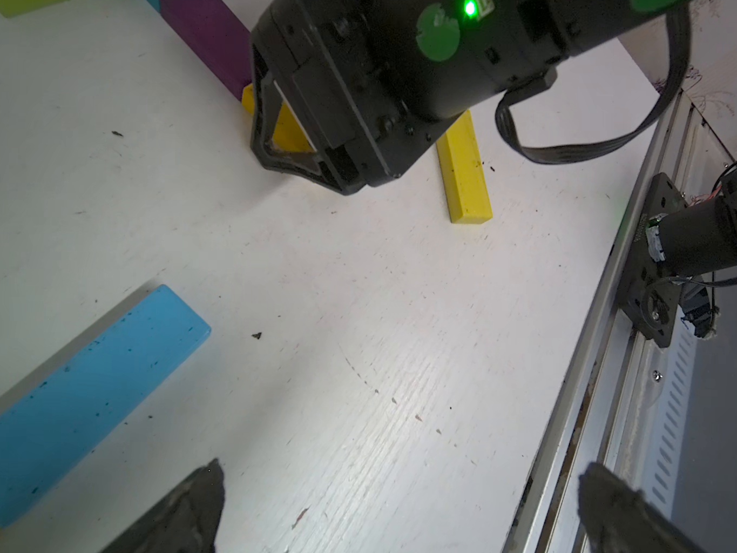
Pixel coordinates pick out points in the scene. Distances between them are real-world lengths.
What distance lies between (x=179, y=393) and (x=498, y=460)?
187 millimetres

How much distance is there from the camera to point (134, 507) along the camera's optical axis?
0.157 meters

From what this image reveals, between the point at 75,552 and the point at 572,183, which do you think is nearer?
the point at 75,552

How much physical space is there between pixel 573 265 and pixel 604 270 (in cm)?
5.4

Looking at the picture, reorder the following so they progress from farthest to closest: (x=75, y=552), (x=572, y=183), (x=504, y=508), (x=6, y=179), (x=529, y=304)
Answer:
(x=572, y=183) > (x=529, y=304) > (x=504, y=508) > (x=6, y=179) > (x=75, y=552)

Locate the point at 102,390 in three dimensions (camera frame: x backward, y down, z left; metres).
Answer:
(-0.151, 0.041, 0.102)

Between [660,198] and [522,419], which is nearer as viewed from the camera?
[522,419]

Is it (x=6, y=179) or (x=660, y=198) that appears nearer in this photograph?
(x=6, y=179)

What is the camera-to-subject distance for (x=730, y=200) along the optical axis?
28.9 centimetres

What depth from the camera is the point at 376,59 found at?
138 mm

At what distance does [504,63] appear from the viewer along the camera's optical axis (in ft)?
0.387

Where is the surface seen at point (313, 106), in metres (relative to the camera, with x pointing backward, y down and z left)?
(-0.141, -0.060, 0.020)

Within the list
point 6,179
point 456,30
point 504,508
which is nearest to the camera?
point 456,30

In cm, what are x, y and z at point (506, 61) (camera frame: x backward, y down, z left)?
(-11.7, -6.7, -4.6)

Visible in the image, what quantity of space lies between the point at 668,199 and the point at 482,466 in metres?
0.369

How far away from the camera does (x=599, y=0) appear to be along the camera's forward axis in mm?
94

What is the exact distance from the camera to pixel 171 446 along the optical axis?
0.167 metres

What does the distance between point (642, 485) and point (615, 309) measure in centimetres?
13.5

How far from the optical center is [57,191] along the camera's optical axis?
17.6 centimetres

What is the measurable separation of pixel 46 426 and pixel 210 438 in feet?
0.186

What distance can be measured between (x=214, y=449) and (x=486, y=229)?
0.716 ft

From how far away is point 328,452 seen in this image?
0.623 feet

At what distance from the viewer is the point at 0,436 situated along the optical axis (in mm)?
138
